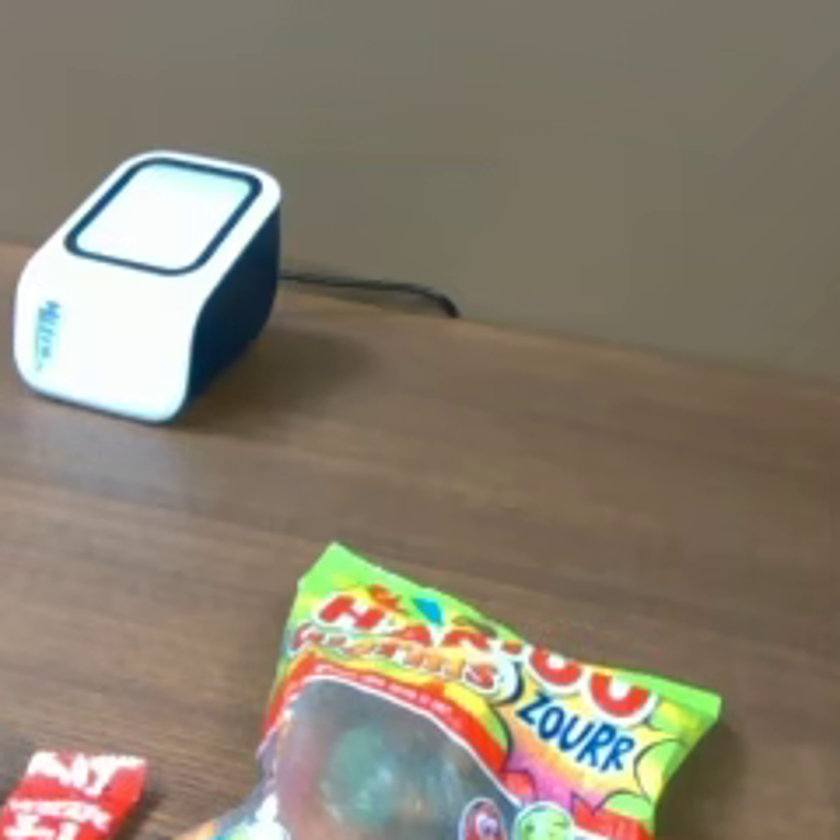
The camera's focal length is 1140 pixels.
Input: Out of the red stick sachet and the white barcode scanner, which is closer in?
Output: The red stick sachet.
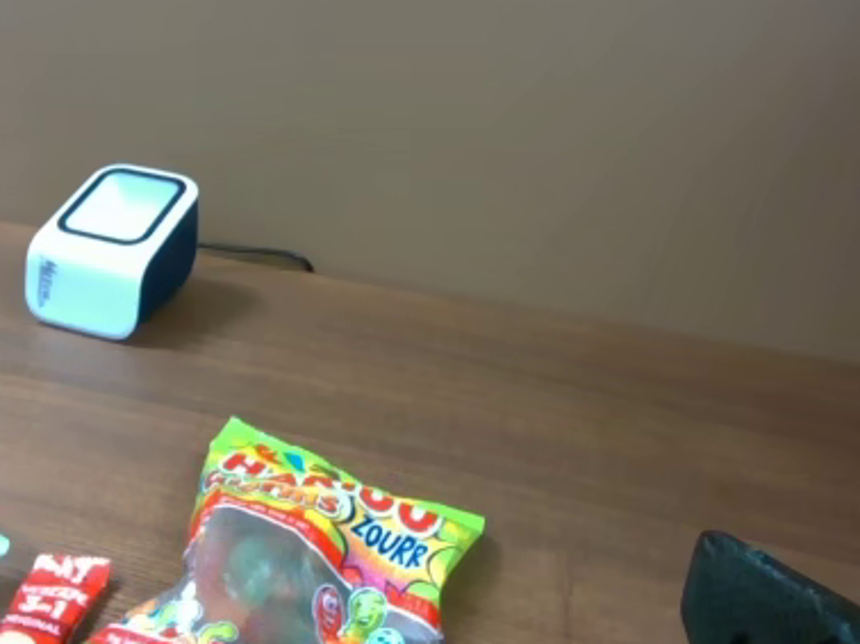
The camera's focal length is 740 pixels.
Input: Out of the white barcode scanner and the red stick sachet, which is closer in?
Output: The red stick sachet.
